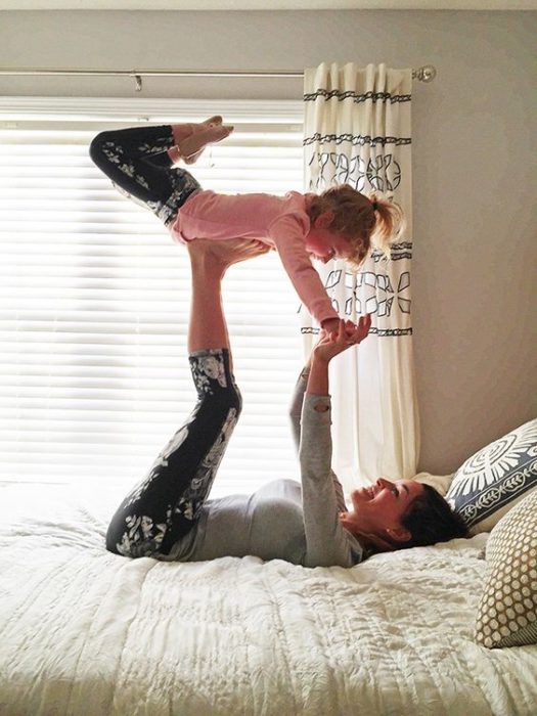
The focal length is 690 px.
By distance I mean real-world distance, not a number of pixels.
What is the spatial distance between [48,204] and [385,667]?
91.2 inches

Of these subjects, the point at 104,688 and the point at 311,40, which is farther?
the point at 311,40

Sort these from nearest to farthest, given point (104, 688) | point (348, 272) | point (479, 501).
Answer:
point (104, 688) < point (479, 501) < point (348, 272)

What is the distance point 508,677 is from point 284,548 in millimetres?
675

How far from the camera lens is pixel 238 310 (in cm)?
280

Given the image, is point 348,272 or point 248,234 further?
point 348,272

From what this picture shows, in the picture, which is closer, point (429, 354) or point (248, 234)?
point (248, 234)

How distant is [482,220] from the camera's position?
2709 millimetres

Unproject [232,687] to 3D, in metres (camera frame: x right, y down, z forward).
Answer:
(-0.06, 0.54, 1.13)

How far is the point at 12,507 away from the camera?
2062 mm

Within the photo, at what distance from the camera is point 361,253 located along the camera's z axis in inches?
76.0

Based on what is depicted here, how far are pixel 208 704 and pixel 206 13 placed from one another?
249 centimetres

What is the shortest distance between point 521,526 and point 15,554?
1146mm

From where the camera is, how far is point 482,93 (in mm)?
2703

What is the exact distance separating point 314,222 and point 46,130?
58.9 inches

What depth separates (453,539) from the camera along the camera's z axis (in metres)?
1.86

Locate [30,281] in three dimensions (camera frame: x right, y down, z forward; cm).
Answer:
(-98, -31, 285)

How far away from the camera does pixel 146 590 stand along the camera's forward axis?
57.0 inches

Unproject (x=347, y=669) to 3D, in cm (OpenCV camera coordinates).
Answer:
(13, 52, 116)

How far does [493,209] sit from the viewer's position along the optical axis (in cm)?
271

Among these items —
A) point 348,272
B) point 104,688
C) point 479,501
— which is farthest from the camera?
point 348,272

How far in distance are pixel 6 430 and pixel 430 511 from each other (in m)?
1.83

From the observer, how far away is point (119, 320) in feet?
9.25
